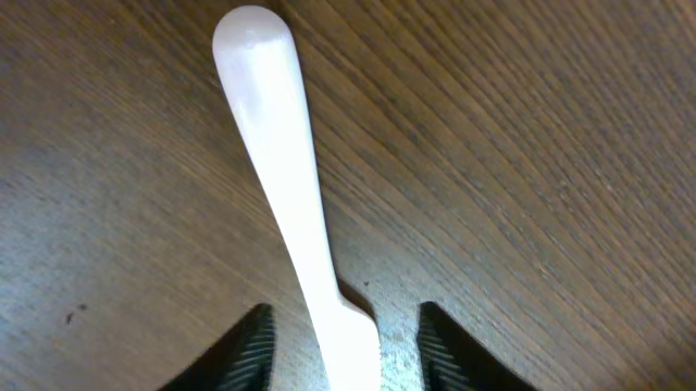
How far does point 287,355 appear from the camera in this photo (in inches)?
5.59

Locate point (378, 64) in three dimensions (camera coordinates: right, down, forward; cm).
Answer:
(0.9, -3.9, 10.4)

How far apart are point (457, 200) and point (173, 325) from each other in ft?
0.384

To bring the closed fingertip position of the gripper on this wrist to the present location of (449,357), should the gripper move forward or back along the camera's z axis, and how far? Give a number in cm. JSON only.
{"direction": "back", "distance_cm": 2.8}

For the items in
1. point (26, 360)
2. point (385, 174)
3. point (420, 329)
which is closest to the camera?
point (420, 329)

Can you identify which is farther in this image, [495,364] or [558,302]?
[558,302]

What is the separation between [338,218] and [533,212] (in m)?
0.067

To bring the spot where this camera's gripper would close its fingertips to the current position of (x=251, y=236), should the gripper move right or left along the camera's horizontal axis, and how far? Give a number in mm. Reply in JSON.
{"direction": "left", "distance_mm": 33}

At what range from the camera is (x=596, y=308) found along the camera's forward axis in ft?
0.442

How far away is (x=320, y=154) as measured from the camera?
0.113 metres

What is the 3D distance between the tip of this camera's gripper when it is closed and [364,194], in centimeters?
4.2

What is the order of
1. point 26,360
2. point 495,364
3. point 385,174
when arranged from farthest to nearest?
point 26,360 > point 385,174 > point 495,364

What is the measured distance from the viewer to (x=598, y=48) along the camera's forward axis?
10.2 centimetres

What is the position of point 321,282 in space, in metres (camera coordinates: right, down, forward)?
(-0.010, 0.031, 0.127)

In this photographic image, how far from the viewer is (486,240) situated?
0.124m

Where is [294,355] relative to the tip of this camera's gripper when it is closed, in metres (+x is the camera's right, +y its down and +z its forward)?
(-0.021, 0.031, 0.047)

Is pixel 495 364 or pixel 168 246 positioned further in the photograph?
pixel 168 246

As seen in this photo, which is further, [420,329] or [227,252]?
[227,252]

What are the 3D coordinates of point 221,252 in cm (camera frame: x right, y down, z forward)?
(-4.5, 2.0, 12.5)

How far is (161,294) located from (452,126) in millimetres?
120

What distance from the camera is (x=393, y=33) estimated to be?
101mm

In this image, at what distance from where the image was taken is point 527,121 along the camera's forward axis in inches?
4.31

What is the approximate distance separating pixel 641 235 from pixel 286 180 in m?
0.125

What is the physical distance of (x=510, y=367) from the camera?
0.475 feet

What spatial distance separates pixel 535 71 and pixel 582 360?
0.119 m

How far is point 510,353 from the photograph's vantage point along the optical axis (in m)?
0.142

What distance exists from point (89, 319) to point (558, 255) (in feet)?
0.585
